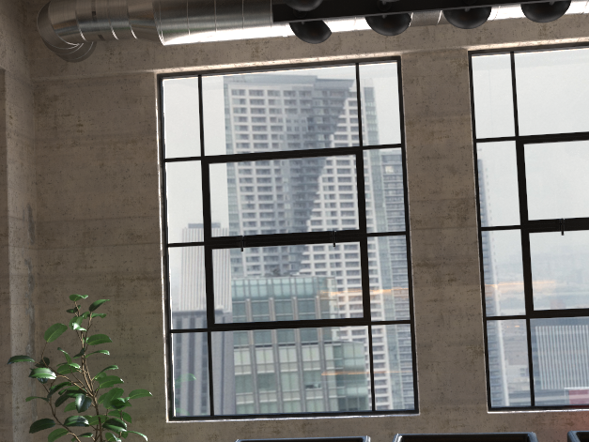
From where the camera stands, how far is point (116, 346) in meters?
5.96

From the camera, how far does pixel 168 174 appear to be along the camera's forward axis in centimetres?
612

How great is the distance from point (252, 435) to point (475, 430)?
1.55 meters

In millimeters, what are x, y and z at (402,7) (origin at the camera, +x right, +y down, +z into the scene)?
(409, -808, 3185)

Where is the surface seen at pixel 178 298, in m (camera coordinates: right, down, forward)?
(-0.84, 0.57, 6.02)

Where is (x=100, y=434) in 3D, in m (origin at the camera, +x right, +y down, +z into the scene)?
(-1.26, 1.39, 5.36)

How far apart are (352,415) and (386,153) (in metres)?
1.86

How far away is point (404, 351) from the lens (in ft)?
19.0

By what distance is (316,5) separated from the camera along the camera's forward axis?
9.94ft

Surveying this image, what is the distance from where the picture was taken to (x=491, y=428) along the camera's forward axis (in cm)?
560

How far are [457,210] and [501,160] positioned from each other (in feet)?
1.55

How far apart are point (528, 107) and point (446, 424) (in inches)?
89.8

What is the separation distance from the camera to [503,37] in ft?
19.0

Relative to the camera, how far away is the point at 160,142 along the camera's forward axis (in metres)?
6.12

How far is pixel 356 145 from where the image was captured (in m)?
5.98

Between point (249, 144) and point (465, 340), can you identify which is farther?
point (249, 144)

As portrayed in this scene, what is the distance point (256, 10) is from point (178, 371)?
2.57 metres

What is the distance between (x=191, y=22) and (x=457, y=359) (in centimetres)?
286

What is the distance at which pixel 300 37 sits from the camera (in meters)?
3.42

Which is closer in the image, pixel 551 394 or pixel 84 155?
pixel 551 394

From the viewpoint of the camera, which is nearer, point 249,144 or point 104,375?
point 104,375
